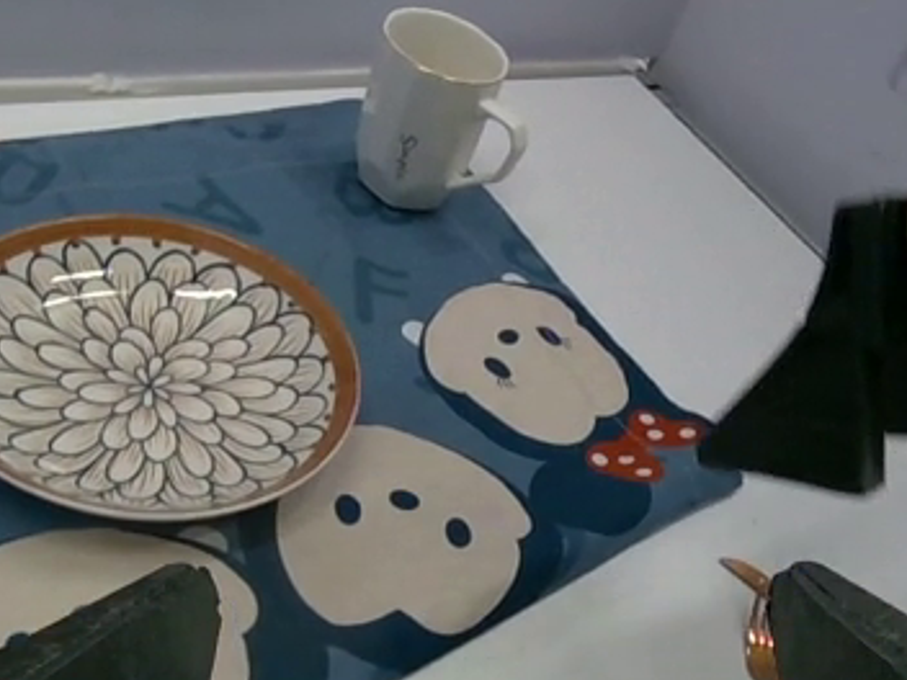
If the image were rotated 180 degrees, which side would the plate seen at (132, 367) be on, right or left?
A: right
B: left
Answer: A
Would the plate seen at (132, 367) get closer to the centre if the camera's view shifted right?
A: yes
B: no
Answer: B
